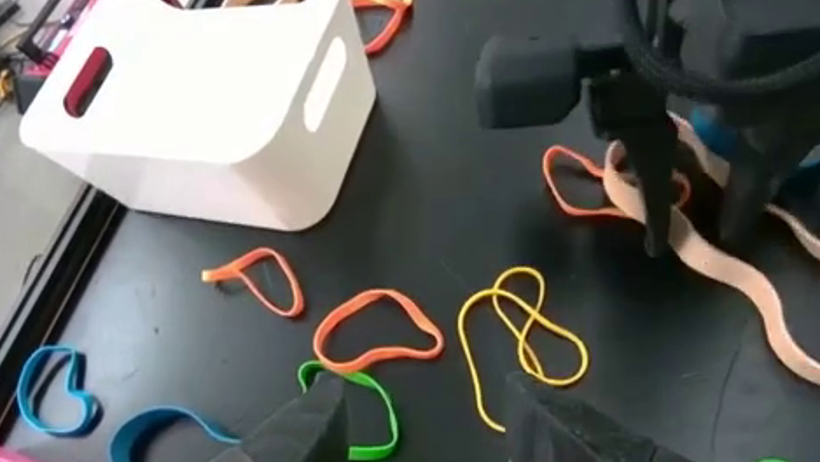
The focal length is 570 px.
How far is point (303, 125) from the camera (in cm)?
29.5
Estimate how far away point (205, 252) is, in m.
0.369
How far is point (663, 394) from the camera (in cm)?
24.4
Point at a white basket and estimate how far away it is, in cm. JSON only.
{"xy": [254, 144], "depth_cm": 27.5}
